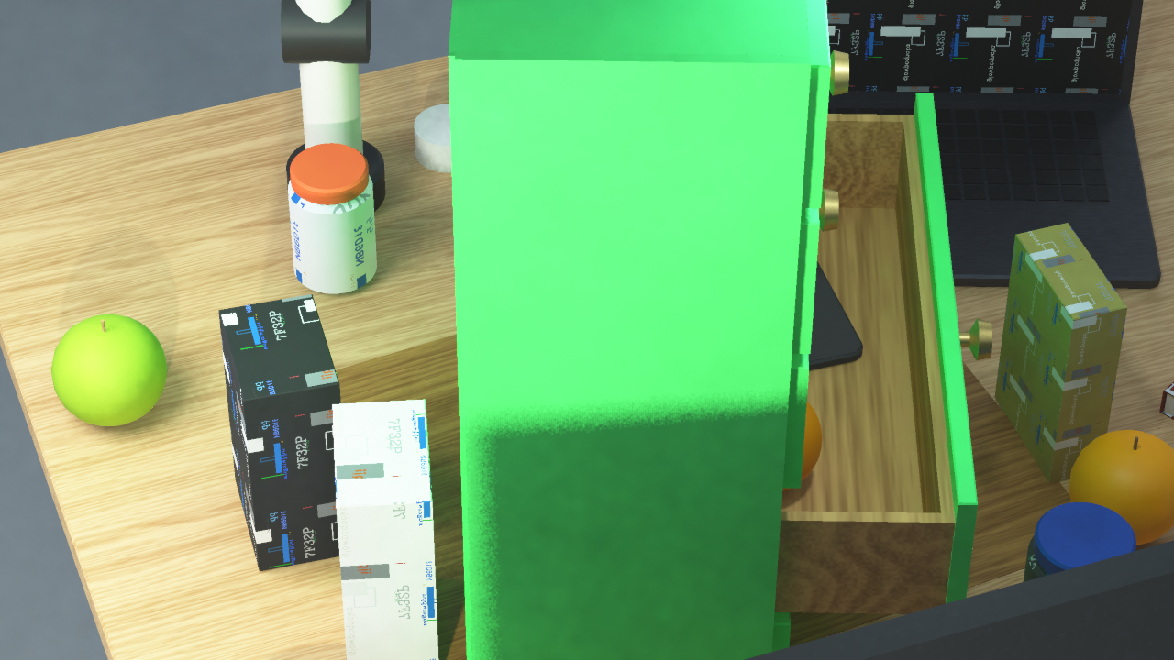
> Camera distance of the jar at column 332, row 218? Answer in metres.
2.3
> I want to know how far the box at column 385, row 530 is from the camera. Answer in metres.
2.0
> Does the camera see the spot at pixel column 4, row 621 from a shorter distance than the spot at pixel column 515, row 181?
no
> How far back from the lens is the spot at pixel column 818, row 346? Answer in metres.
2.1
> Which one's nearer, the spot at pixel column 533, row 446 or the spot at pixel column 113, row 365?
spot at pixel column 533, row 446
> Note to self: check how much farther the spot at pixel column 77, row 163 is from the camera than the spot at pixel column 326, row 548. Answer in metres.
0.3
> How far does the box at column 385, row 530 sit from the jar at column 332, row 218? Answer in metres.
0.4
